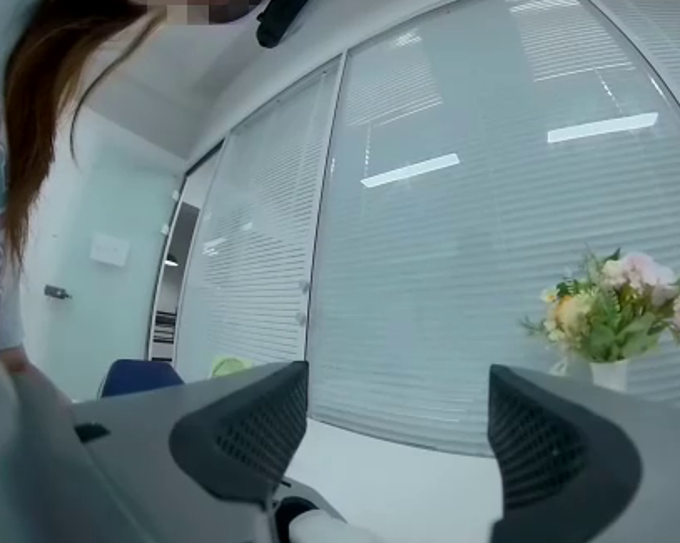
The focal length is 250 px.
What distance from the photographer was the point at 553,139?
388 millimetres

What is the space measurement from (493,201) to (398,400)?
494mm

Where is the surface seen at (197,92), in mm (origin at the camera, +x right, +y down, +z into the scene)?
(-1677, -1910, 2331)

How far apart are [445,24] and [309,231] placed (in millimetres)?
972

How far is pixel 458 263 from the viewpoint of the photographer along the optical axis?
1.646 feet

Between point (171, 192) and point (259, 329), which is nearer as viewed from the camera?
point (259, 329)

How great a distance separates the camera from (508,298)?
1.382 ft

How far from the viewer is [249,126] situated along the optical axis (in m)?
1.491

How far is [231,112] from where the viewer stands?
180.7cm

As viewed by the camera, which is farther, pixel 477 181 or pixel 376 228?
pixel 376 228

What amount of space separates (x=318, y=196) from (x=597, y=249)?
78.6 centimetres

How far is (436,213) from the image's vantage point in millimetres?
556

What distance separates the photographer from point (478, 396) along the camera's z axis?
42.6 cm

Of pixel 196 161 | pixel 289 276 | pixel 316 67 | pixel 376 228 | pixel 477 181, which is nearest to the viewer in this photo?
pixel 477 181

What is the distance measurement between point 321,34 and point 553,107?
1.583 metres

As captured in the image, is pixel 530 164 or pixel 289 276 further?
pixel 289 276

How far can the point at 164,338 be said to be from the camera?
208.4 centimetres

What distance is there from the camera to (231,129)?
1643mm

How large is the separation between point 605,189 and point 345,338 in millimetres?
690

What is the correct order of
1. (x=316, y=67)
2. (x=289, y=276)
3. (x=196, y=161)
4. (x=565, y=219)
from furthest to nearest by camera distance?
1. (x=196, y=161)
2. (x=316, y=67)
3. (x=289, y=276)
4. (x=565, y=219)

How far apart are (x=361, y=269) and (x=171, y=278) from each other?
7.088 ft

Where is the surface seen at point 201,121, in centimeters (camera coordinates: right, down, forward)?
(-157.2, -156.5, 238.8)

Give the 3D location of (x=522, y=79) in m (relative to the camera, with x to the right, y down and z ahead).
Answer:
(0.467, -0.515, 0.448)
